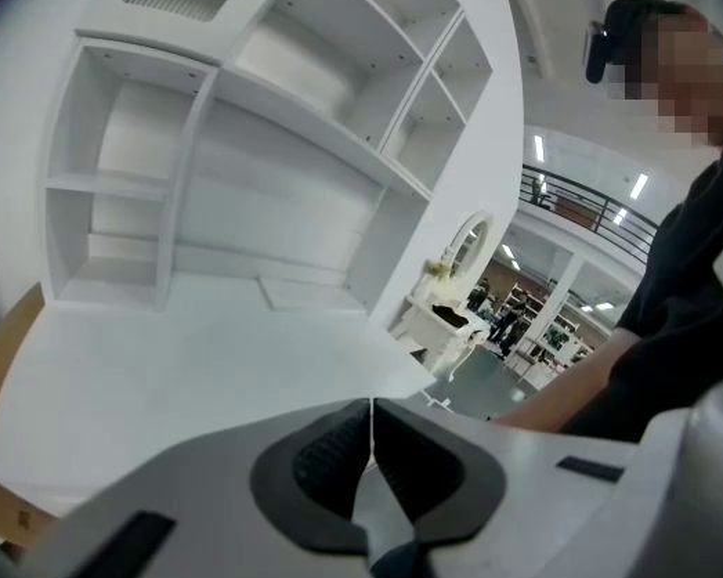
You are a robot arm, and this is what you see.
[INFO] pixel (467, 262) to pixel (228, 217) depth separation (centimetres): 123
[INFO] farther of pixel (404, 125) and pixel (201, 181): pixel (404, 125)
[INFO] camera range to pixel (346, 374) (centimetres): 50
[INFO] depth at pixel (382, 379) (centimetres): 53
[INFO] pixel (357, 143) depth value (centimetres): 45
